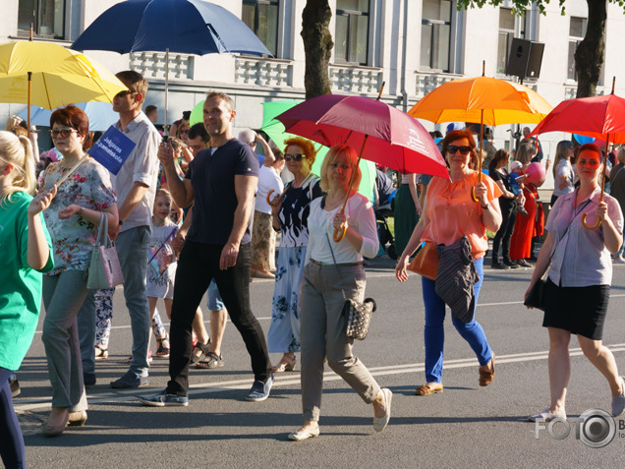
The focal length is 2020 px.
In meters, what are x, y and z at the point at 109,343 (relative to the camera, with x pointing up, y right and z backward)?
(-0.96, -1.79, -17.85)

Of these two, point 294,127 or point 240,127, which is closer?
point 294,127

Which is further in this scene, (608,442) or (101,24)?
(101,24)

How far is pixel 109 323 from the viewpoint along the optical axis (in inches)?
662

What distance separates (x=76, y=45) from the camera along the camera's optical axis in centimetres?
1745

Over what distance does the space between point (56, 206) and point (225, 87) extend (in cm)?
3697

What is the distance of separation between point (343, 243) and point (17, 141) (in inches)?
125

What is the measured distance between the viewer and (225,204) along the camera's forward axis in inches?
536

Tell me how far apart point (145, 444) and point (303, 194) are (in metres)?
4.27

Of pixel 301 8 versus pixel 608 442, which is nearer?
pixel 608 442

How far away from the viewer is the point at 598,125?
13137mm

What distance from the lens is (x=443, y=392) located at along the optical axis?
15.2m

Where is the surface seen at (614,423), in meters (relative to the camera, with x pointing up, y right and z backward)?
(-1.26, 2.02, -13.47)

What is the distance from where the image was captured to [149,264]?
17.5 meters

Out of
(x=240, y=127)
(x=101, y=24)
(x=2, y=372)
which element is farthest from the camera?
(x=240, y=127)

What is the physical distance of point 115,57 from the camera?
45747mm

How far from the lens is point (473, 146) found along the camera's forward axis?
1486 centimetres

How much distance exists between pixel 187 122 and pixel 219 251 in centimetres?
1298

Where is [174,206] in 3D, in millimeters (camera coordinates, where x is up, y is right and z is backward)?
(252, -1266, -18555)

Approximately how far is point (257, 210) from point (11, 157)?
1753cm

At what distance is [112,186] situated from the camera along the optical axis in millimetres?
14259

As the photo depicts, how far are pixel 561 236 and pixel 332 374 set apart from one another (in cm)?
354

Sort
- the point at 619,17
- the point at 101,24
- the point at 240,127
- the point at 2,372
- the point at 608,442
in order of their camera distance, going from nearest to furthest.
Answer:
1. the point at 2,372
2. the point at 608,442
3. the point at 101,24
4. the point at 240,127
5. the point at 619,17
